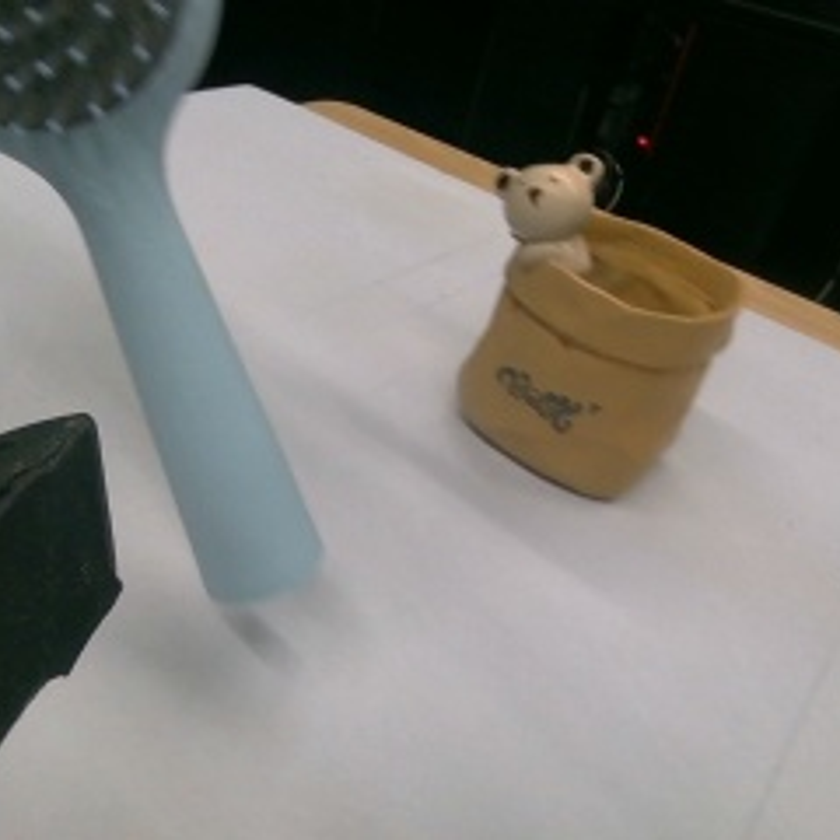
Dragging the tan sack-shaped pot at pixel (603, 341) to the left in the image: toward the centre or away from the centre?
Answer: toward the centre
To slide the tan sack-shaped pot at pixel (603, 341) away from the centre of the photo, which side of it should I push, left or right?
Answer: left
